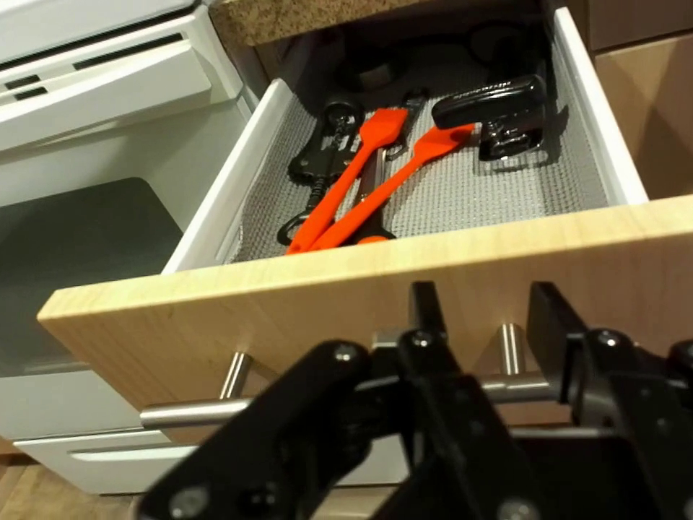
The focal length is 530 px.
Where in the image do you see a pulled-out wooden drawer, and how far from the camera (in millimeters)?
[141, 308], 243 millimeters

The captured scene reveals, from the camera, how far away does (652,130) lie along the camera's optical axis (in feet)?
1.610

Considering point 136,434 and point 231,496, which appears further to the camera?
point 136,434

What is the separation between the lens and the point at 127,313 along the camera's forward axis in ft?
0.810

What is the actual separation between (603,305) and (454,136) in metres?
0.260

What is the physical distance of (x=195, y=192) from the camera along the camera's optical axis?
0.562 metres

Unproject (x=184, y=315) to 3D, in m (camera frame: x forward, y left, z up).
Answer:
(0.243, 0.072, -0.025)

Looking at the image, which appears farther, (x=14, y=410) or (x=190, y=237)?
(x=14, y=410)

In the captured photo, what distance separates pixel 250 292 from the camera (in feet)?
0.743

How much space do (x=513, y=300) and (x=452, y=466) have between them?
0.456 feet

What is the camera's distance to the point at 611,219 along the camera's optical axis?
0.186 m

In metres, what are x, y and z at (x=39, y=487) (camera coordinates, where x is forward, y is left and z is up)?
(1.318, 0.723, -0.540)

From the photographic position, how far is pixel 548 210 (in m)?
0.346

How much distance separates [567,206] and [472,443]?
0.959 ft

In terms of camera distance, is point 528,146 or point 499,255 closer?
point 499,255

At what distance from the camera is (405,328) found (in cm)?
22.7

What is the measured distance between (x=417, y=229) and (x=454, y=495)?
305 mm

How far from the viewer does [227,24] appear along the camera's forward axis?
1.491 ft
